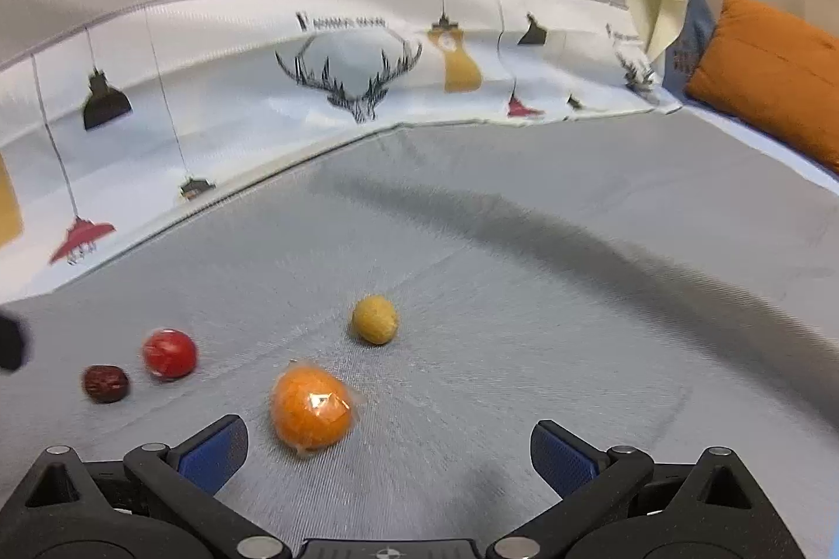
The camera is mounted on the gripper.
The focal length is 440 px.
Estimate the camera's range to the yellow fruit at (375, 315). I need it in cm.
23.6
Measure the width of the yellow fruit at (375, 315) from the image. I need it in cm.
2.6
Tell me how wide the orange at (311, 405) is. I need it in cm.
3.5
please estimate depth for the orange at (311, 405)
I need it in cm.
17.8
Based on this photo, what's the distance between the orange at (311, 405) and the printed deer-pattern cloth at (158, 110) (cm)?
39.3
